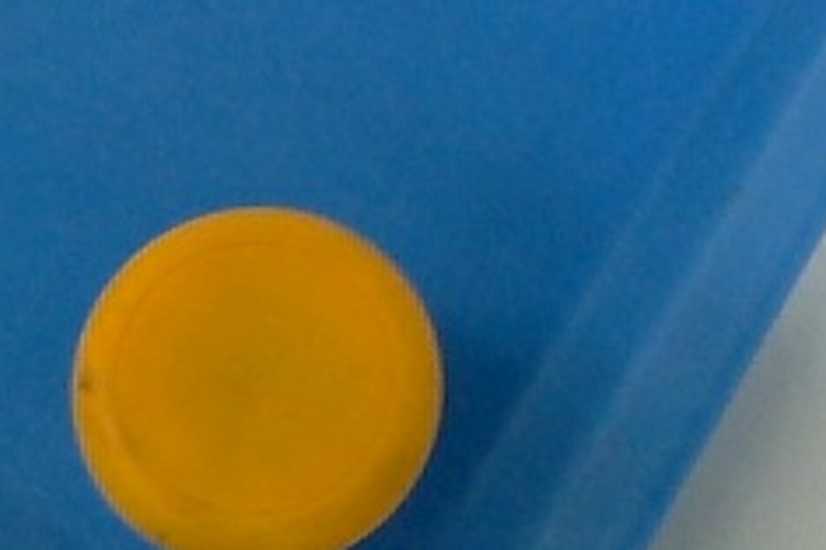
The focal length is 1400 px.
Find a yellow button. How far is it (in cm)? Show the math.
Position in the image: (260, 380)
Edge pixels: (156, 545), (361, 236)
Size in pixels = √((361 − 156)² + (545 − 236)²) = 371 px
True size ≈ 3.9 cm
Distance = focal length × true size ÷ size in pixels = 1400 × 3.9 ÷ 371 = 14.7 cm
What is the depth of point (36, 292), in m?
0.228
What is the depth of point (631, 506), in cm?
18.8
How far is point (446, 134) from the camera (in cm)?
23.6
